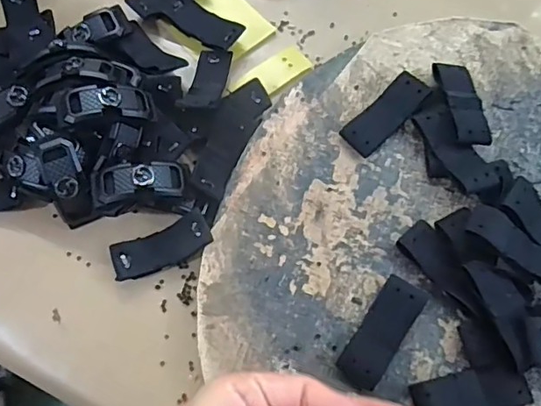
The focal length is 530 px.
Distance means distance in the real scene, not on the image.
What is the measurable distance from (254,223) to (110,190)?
9.6cm

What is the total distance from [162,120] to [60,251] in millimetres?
113

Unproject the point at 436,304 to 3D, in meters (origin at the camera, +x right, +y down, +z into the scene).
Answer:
(0.099, 0.062, 0.335)

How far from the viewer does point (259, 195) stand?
1.160 feet

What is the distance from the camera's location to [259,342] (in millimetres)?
322

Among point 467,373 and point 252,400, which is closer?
point 252,400

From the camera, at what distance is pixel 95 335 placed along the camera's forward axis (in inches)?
13.01

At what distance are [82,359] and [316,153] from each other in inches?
8.03

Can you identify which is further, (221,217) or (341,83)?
(341,83)

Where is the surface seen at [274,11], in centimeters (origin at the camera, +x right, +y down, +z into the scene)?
(0.2, -15.4, 42.6)

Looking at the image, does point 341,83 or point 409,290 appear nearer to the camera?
point 409,290

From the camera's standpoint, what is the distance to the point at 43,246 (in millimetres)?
347

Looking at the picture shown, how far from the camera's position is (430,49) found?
402 millimetres

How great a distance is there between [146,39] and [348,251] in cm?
22.2

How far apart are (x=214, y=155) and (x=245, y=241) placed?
0.214 ft

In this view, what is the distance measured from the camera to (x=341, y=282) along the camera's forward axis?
338mm

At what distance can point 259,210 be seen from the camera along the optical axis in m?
0.350

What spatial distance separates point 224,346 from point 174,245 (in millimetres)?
72

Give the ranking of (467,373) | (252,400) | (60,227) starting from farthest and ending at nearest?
1. (60,227)
2. (467,373)
3. (252,400)

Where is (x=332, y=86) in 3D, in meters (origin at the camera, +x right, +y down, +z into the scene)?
(0.043, -0.084, 0.387)

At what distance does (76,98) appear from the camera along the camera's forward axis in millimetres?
329

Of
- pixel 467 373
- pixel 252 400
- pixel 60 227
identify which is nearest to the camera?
pixel 252 400

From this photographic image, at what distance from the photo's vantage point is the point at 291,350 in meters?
0.322
